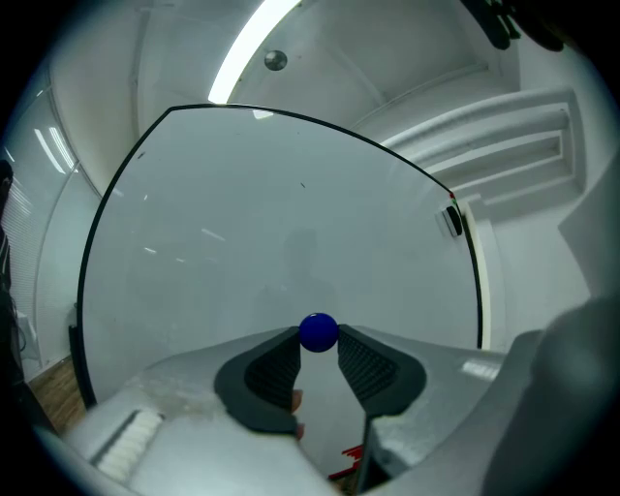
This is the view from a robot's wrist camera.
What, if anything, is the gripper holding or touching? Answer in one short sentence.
The gripper is holding a small, round blue object between its tips.
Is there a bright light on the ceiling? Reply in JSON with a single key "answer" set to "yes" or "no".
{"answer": "yes"}
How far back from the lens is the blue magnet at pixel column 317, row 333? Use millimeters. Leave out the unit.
97
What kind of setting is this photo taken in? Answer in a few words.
Indoors, facing a whiteboard
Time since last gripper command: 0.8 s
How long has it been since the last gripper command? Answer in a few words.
0.8 seconds
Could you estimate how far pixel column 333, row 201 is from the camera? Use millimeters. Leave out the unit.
272
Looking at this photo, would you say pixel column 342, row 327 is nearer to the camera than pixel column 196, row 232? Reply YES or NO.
YES.
